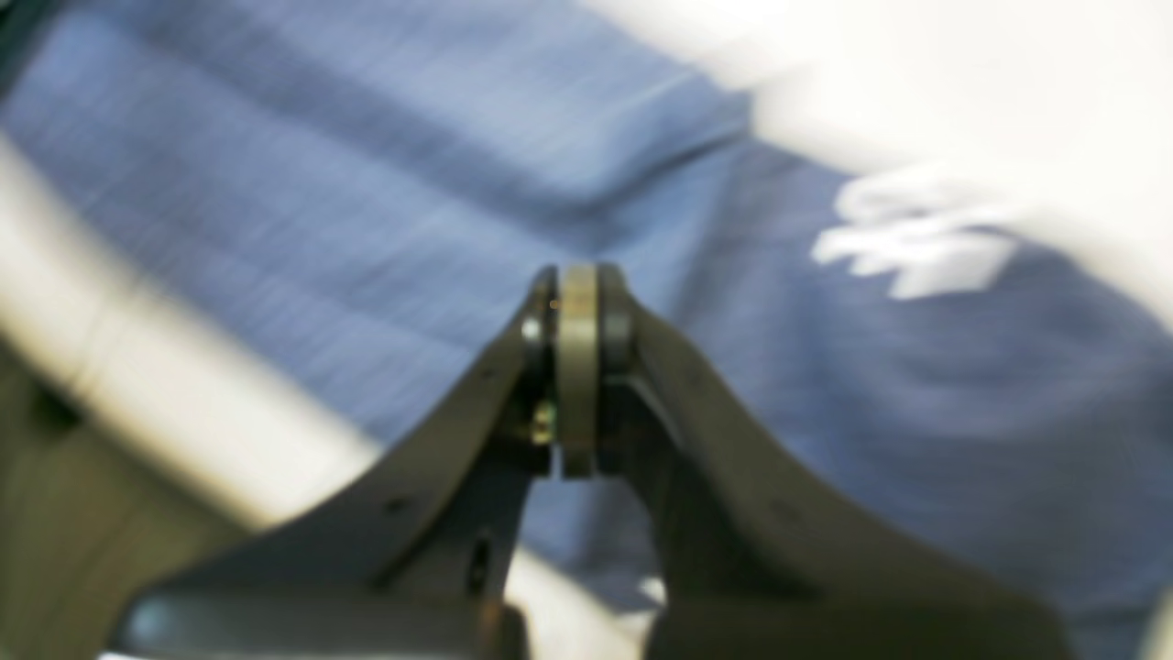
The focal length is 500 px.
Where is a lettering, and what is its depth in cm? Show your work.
Position in the image: (916, 239)
Edges: (837, 196), (1001, 269)
Size in pixels = sqrt((1001 - 837)**2 + (269 - 196)**2) = 180 px
Physical size ~ 6.0 cm
Distance = focal length * physical size / size in pixels = 500 * 6.0 / 180 = 16.7 cm
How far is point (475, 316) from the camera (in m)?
0.189
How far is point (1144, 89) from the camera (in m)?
0.165
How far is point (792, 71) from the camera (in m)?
0.177
